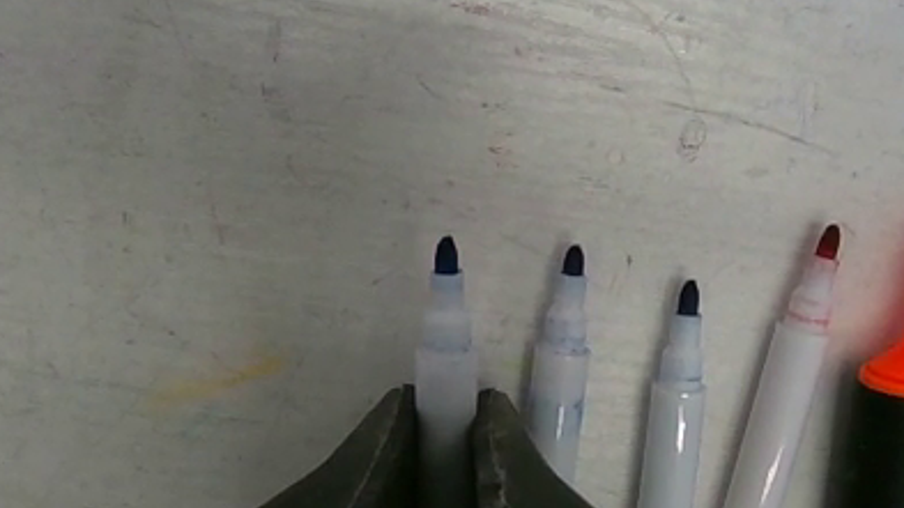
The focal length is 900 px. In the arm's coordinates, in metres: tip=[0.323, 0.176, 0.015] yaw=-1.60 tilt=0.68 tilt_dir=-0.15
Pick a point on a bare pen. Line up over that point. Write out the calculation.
Bare pen: at (445, 325)
Spot straight below the gripper: (445, 414)
Offset right in the picture ≈ 0.000 m
Offset up in the picture ≈ 0.017 m
Picture right, in the arm's axes = (cos(yaw), sin(yaw)) = (cos(-1.60), sin(-1.60)) = (-0.029, -1.000)
Picture up, in the arm's axes = (-sin(yaw), cos(yaw)) = (1.000, -0.029)
Move = offset right × picture right + offset up × picture up = 0.000 × (-0.029, -1.000) + 0.017 × (1.000, -0.029) = (0.017, 0.000) m
New position = tip + move = (0.323, 0.176) + (0.017, 0.000) = (0.340, 0.176) m
Length of the move = √(0.017² + 0.000²) = 0.017 m
Already lined up (within 0.02 m)? 0.017 < 0.02, so yes
